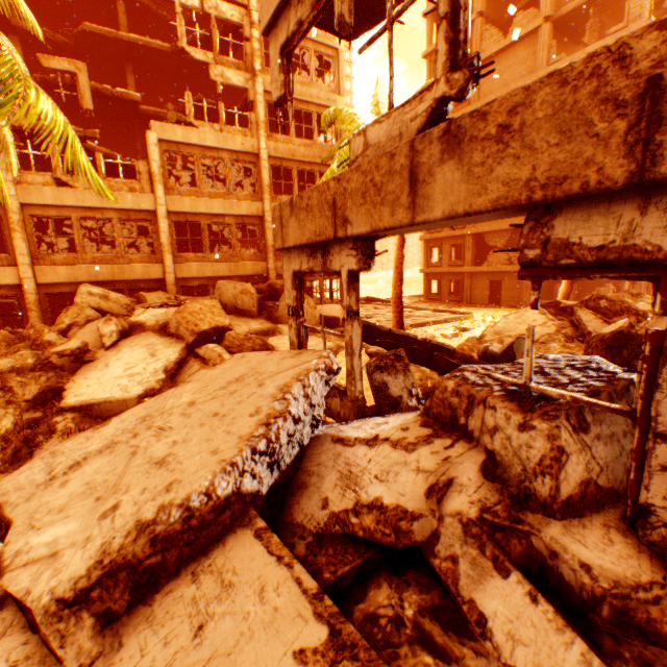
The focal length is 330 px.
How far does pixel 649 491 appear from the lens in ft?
5.78

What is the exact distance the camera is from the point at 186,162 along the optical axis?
2745 cm

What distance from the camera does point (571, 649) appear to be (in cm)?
160

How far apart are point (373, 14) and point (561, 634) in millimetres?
6912

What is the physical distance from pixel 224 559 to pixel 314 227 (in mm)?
3500

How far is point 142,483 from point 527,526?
2.62 metres

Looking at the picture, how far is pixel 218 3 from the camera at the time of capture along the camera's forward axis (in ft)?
49.8

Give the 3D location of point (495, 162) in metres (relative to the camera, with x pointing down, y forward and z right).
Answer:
(-1.10, 2.14, 1.04)

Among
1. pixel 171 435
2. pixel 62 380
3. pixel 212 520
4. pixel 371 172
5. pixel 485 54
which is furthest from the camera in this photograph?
pixel 485 54

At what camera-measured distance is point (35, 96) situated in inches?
213

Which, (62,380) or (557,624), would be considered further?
(62,380)

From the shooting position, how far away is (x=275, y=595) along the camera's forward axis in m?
1.91

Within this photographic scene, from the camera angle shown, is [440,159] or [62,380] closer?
[440,159]

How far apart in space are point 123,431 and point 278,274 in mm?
15800

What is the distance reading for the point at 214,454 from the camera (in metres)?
2.50

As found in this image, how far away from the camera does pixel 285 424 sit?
2.70 meters

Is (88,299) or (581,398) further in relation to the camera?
(88,299)

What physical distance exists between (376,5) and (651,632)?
6.85 m

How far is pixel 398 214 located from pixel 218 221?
15.5 m

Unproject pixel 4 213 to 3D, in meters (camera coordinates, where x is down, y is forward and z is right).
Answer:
(-4.50, 12.48, -12.30)

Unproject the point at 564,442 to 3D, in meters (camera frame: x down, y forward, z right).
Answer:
(0.69, 2.10, 1.45)

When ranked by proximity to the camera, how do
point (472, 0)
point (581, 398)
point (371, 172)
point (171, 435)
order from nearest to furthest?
point (581, 398), point (171, 435), point (371, 172), point (472, 0)

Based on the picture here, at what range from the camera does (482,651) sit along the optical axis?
5.78 feet
